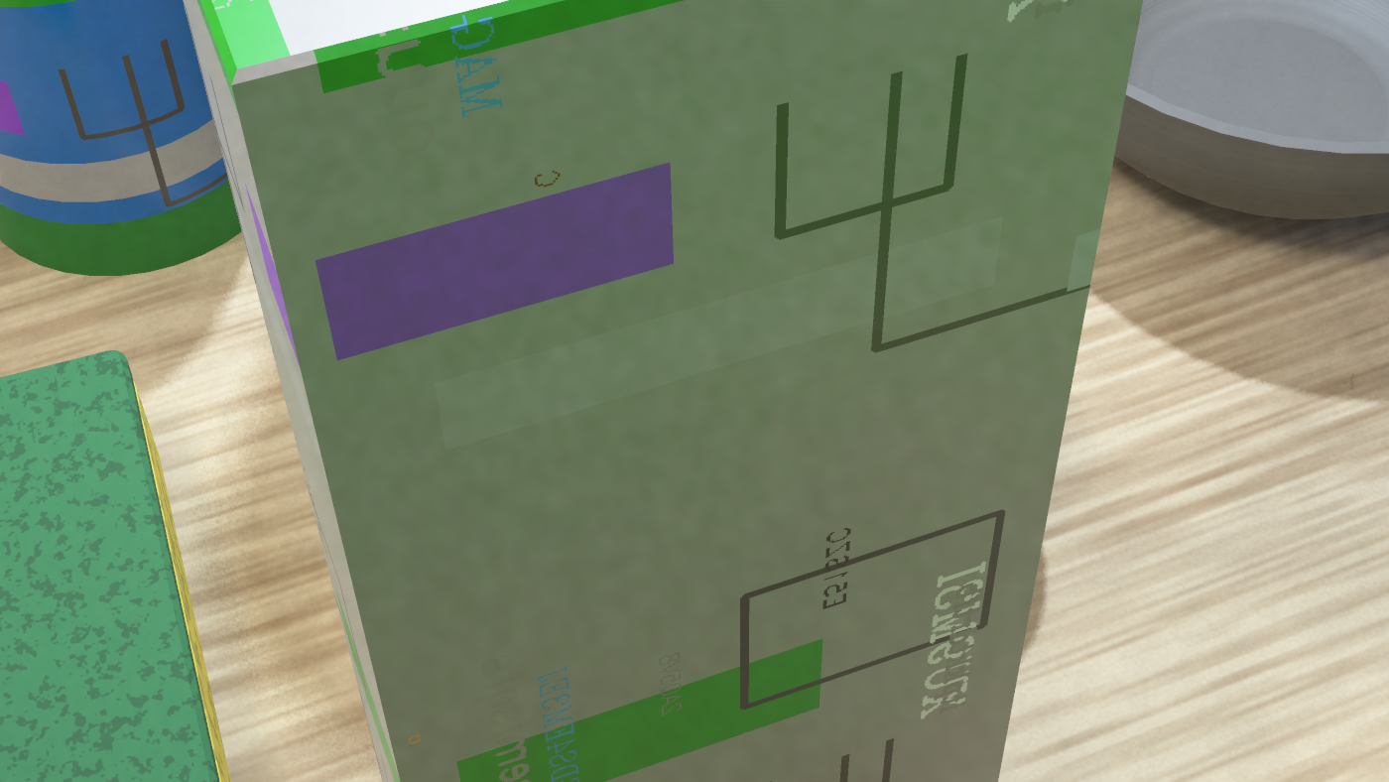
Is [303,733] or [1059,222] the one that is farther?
[303,733]

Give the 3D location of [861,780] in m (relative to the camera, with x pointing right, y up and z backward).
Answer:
(0.024, -0.055, -0.296)

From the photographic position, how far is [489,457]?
214 millimetres

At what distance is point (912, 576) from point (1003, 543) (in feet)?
0.042

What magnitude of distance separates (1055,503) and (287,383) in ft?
0.628

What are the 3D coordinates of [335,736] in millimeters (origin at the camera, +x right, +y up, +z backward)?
(-61, -59, -355)

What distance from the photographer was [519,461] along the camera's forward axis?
0.216 m

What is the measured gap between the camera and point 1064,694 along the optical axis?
1.176 ft

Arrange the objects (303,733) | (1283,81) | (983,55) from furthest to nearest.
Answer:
(1283,81), (303,733), (983,55)

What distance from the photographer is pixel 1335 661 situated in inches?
14.25

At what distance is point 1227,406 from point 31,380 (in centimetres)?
22.1

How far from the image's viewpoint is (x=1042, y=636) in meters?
0.366

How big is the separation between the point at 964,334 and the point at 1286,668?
16.0cm

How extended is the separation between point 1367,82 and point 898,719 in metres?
0.232

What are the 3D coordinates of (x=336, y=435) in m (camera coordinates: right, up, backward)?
(-0.035, -0.004, -0.203)

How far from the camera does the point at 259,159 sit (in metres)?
0.175

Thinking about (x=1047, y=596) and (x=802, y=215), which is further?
(x=1047, y=596)

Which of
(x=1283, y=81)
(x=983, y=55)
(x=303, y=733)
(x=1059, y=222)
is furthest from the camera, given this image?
(x=1283, y=81)

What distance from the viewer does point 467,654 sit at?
238 mm

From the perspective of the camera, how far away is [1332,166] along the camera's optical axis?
381 mm

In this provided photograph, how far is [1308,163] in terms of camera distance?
0.382 meters

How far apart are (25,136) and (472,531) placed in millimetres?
215

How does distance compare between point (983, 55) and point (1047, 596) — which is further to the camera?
point (1047, 596)
